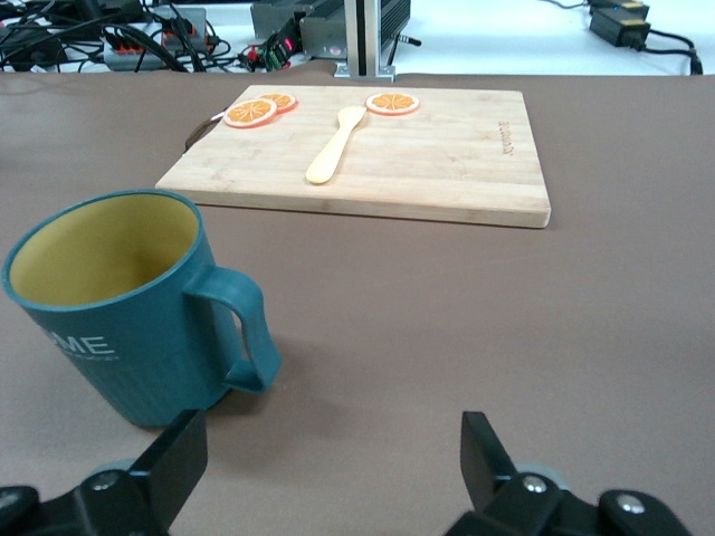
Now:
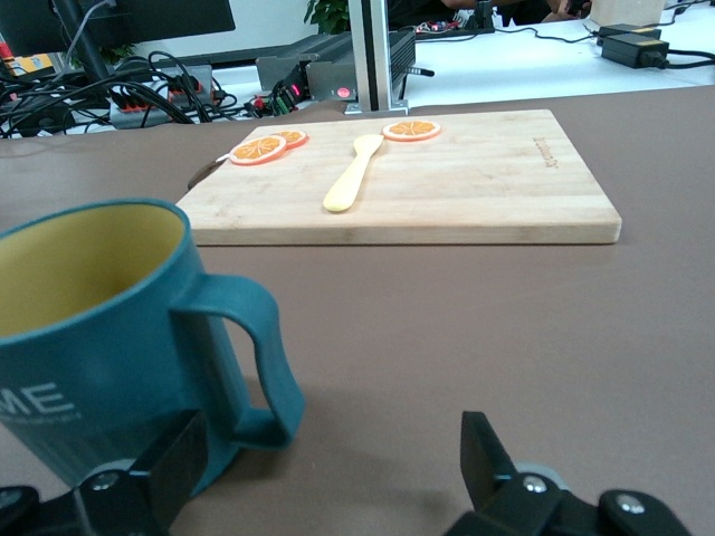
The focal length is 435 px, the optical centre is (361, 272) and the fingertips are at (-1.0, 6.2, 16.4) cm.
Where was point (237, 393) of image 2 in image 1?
[230, 348]
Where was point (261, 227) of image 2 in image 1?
[251, 192]
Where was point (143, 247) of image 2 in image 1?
[163, 230]
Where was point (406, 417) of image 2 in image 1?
[360, 367]
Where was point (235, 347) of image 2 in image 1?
[229, 315]
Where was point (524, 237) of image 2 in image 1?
[471, 217]
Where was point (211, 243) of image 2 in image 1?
[207, 203]
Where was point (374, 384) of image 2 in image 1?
[337, 338]
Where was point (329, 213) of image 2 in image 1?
[310, 184]
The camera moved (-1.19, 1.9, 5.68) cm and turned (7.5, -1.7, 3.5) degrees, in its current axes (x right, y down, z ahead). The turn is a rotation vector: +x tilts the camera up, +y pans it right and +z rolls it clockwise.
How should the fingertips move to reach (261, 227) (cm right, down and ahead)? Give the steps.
Match in image 1: (251, 192)
Lens distortion: small
With the camera's turn undone = (251, 192) rotated by (-7.5, 1.7, -3.5) degrees = (263, 256)
Disparity in y = 256 - 227 = 29 px
Pixels from centre = 256 - 272 = -16 px
Depth = (focal length * move down - pixels from centre * move ahead) / disparity = (435 * 1.9 - (-16) * 5.68) / 29 = (826.5 - (-90.88)) / 29 = 917.38 / 29 = 31.6 cm
Right of the camera = (x - centre x) * depth / focal length = (261 - 361) * 31.6 / 435 = -7.3 cm
Down from the camera = (y - centre y) * depth / focal length = (227 - 272) * 31.6 / 435 = -3.3 cm
Offset = (right, down, depth) - fingertips = (-7.3, -3.3, 31.6) - (-1.0, 6.2, 16.4) = (-6.3, -9.5, 15.2) cm
Is that point where the fingertips would close? no
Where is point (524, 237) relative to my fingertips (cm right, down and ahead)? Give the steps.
Match in image 1: (471, 217)
Lens distortion: small
With the camera's turn undone = (471, 217) rotated by (-7.5, 1.7, -3.5) degrees = (482, 267)
Disparity in x = 482 - 524 = -42 px
Pixels from centre = 482 - 361 = 121 px
Depth = (focal length * move right - pixels from centre * move ahead) / disparity = (435 * (-1.19) - 121 * 5.68) / (-42) = (-517.65 - 687.28) / (-42) = -1204.93 / (-42) = 28.7 cm
Right of the camera = (x - centre x) * depth / focal length = (524 - 361) * 28.7 / 435 = 10.8 cm
Down from the camera = (y - centre y) * depth / focal length = (237 - 272) * 28.7 / 435 = -2.3 cm
Offset = (right, down, depth) - fingertips = (10.8, -2.3, 28.7) - (-1.0, 6.2, 16.4) = (11.8, -8.5, 12.3) cm
Is that point where the fingertips would close? no
